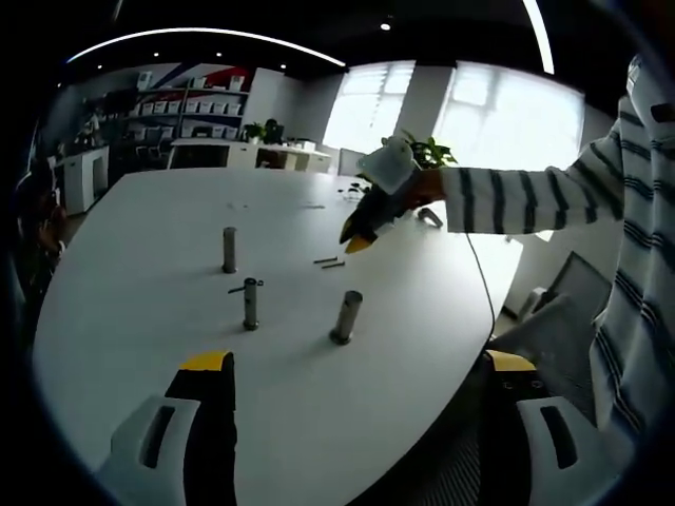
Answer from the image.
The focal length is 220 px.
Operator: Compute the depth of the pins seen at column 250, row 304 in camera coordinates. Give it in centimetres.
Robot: 20.6
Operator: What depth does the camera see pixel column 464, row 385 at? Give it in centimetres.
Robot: 23.7
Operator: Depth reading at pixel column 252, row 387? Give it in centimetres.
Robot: 16.4
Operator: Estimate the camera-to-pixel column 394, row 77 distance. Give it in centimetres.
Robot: 265.8
